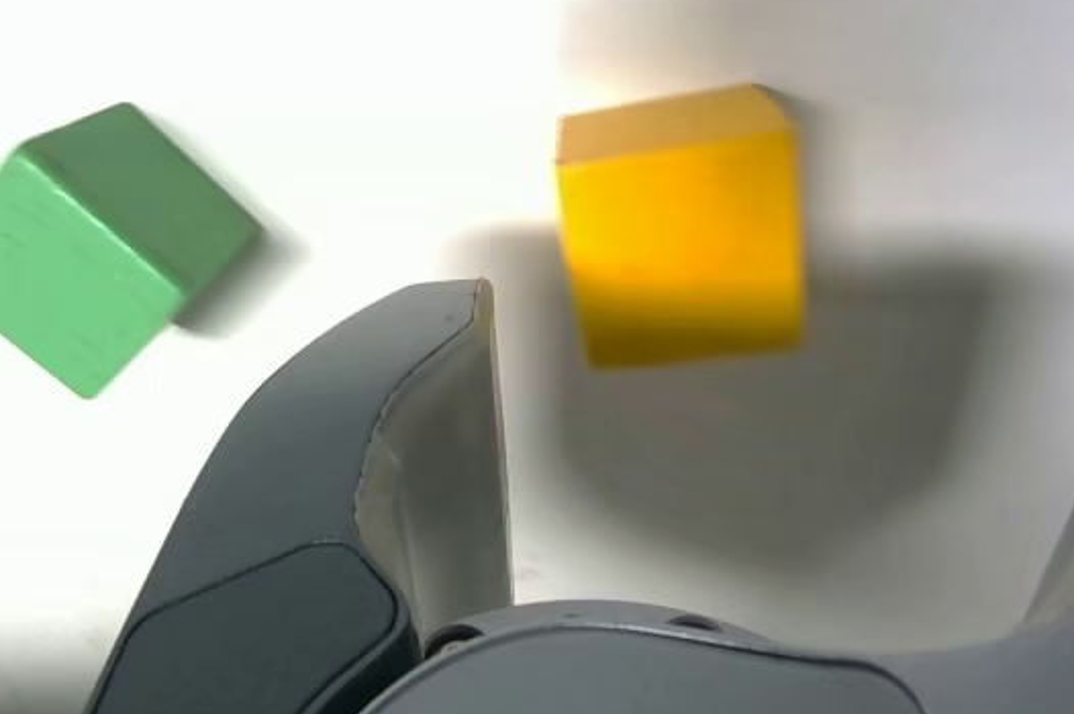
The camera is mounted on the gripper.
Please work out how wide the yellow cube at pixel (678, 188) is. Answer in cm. 4.0cm
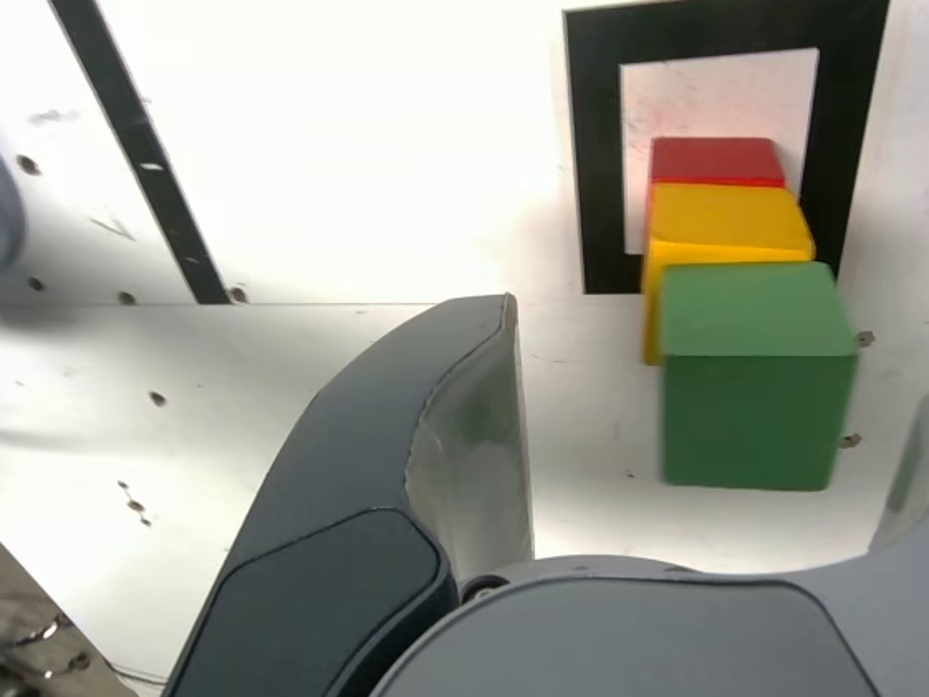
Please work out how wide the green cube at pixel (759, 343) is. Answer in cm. 3.8cm
